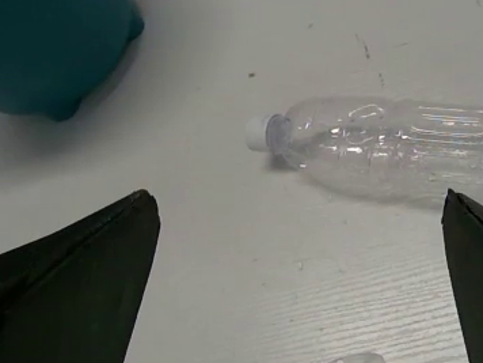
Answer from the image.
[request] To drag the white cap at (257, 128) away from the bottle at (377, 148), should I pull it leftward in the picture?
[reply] yes
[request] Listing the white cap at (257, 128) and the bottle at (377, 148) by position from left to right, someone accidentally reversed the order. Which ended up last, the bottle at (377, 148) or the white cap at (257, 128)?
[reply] the white cap
